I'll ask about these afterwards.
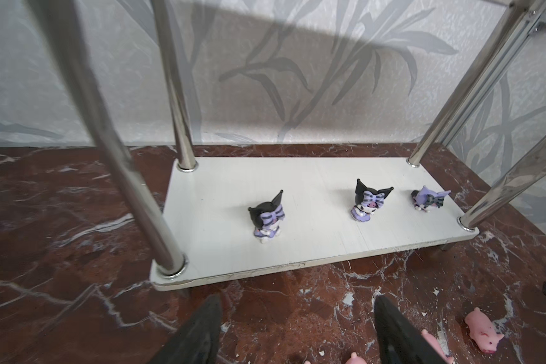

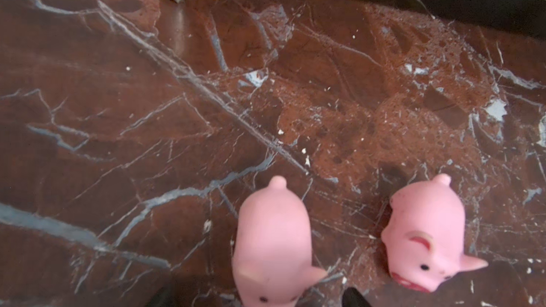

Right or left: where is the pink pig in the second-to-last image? right
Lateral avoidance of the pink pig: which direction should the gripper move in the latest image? left
